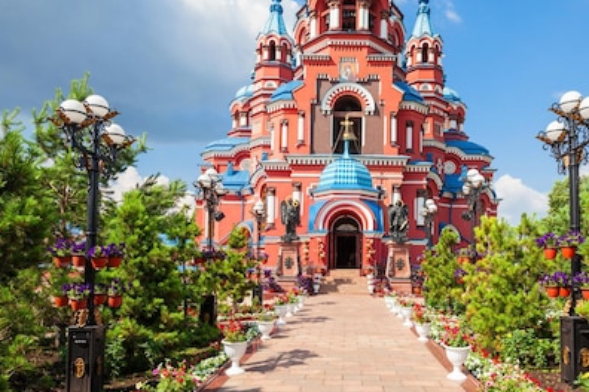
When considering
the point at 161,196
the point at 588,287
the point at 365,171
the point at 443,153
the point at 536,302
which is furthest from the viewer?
the point at 443,153

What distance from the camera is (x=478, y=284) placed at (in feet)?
37.1

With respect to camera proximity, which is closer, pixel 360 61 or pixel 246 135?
pixel 360 61

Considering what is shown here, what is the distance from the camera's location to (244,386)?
363 inches

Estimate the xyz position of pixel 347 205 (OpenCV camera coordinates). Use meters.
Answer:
(2.83, 0.49, 27.02)

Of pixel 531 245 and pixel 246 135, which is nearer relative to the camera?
pixel 531 245

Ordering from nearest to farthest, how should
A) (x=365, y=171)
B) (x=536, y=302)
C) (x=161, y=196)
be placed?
(x=536, y=302) < (x=161, y=196) < (x=365, y=171)

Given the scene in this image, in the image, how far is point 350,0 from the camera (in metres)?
32.4

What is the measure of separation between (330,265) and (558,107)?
66.4 feet

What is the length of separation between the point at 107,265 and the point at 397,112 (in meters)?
24.6

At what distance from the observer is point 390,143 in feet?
98.8

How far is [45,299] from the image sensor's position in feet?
26.8

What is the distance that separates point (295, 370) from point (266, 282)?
41.8ft

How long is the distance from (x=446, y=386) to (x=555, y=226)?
2862 centimetres

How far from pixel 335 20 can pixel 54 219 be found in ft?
91.0

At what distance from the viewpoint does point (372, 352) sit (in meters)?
11.9

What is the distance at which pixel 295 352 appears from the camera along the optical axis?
12067 millimetres

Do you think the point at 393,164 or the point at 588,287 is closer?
the point at 588,287

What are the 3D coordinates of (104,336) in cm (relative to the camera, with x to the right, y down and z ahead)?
(-315, 234, 920)

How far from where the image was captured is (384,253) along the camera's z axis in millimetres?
27739

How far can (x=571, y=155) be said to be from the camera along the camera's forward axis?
929 cm

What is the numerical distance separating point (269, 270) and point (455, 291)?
527 inches

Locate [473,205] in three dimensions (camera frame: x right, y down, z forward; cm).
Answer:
(582, 31, 1617)
